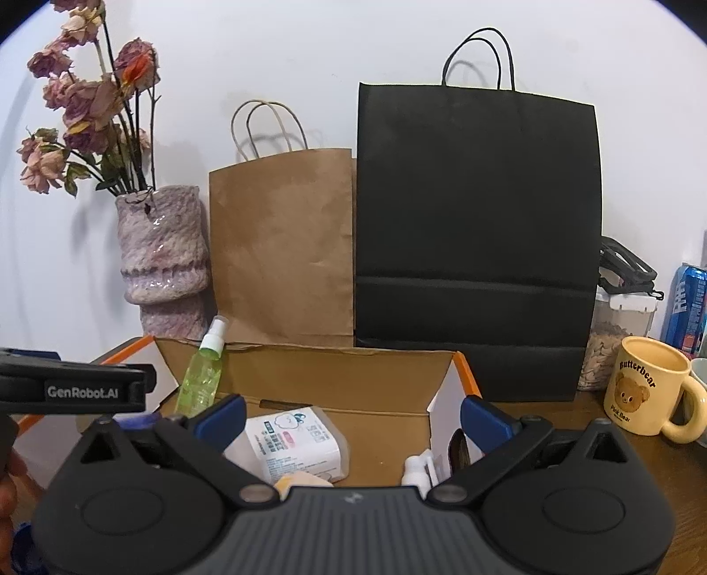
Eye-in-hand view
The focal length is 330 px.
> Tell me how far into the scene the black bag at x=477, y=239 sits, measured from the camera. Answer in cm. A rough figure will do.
29 cm
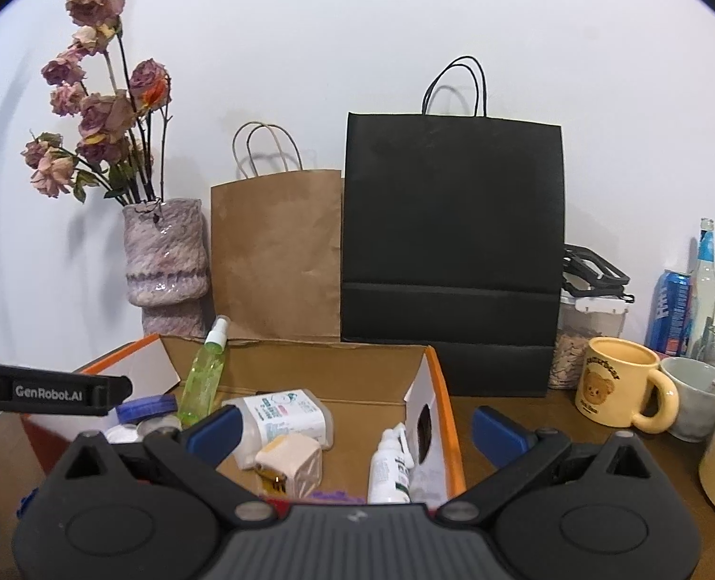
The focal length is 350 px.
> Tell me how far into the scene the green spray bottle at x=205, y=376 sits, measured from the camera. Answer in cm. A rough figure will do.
32 cm
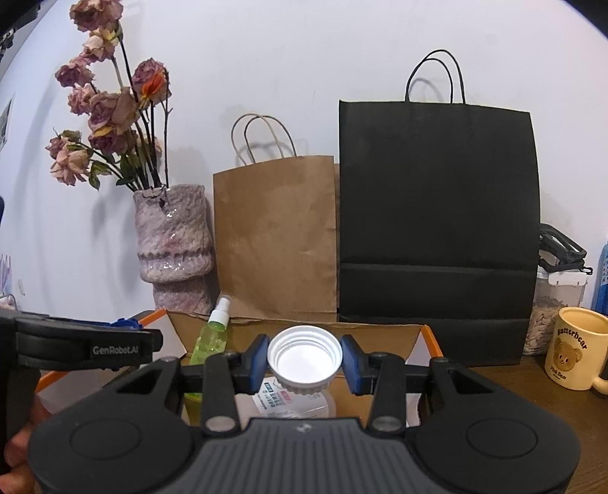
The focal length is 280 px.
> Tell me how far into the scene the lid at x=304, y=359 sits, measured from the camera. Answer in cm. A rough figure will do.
13 cm
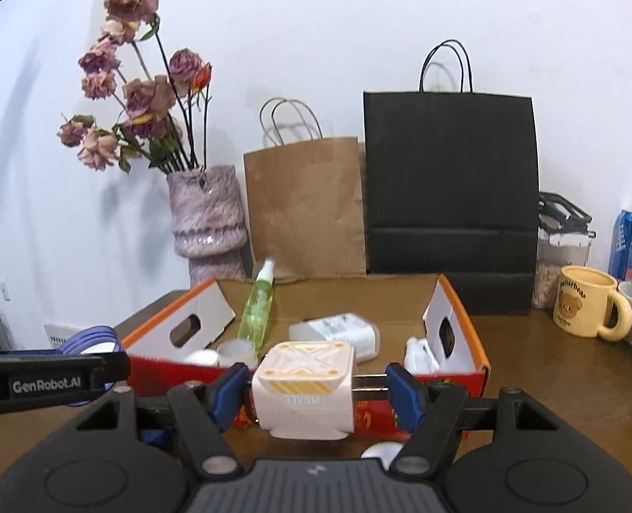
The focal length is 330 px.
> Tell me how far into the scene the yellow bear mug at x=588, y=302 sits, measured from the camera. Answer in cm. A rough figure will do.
32 cm
